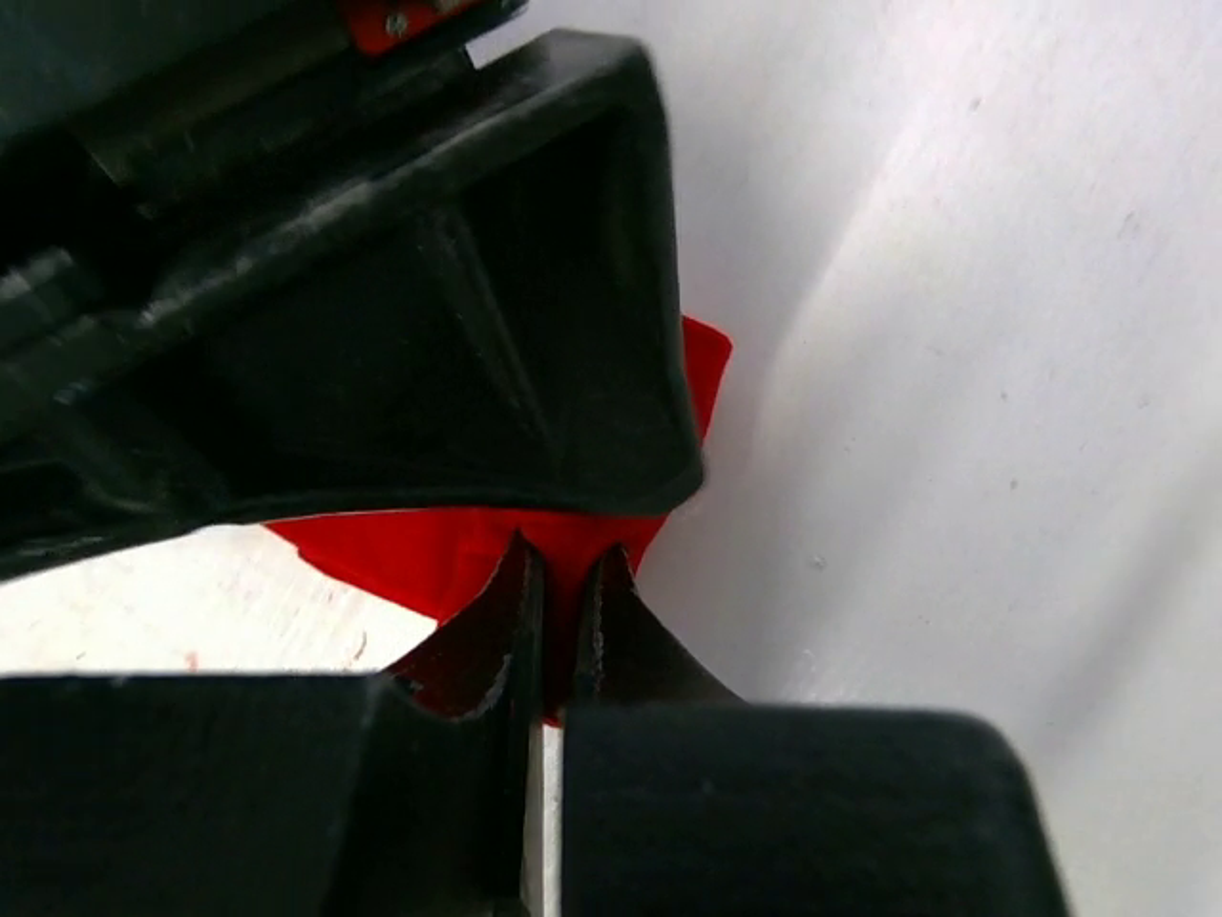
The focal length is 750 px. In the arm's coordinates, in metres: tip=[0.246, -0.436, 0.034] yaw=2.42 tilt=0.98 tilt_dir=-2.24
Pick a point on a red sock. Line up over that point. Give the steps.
Red sock: at (411, 554)
Where the gripper would land: (591, 550)
Gap right in the picture ≈ -0.040 m
Gap up in the picture ≈ -0.001 m
Picture right, in the arm's axes = (cos(yaw), sin(yaw)) = (cos(2.42), sin(2.42)) = (-0.751, 0.661)
Picture up, in the arm's axes = (-sin(yaw), cos(yaw)) = (-0.661, -0.751)
Move = gap right · picture right + gap up · picture up = -0.040 · (-0.751, 0.661) + (-0.001) · (-0.661, -0.751) = (0.031, -0.026) m
Goal = tip + move = (0.246, -0.436) + (0.031, -0.026) = (0.277, -0.462) m
Length of the move = √(0.031² + (-0.026)²) = 0.040 m
Lined up before the move (within 0.02 m)? 0.040 ≥ 0.02, so no
